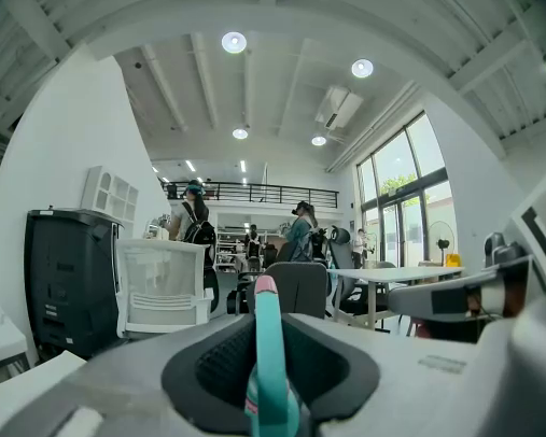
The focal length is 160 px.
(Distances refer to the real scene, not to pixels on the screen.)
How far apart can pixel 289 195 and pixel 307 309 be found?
206.42 inches

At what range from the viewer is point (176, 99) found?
4.200m

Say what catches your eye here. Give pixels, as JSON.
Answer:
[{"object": "spray bottle", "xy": [267, 374]}]

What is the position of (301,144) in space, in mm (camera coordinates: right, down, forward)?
(1111, -2888, 6095)

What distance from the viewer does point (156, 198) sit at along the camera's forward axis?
3326mm

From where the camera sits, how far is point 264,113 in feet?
16.232

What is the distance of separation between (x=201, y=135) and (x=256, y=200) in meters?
3.358

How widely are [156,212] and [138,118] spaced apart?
4003 mm

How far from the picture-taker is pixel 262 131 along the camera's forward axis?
5.732 metres

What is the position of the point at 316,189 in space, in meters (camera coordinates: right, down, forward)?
(1.602, -1.068, 5.961)

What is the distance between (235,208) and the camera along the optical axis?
5.373 metres

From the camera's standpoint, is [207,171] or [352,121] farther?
[207,171]

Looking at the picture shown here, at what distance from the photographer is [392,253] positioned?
395.2cm

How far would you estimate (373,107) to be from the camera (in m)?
3.786

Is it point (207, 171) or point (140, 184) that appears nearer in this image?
point (140, 184)

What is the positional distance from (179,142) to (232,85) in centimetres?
296.7

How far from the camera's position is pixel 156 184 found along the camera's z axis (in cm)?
338.0

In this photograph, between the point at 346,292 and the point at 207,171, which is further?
the point at 207,171
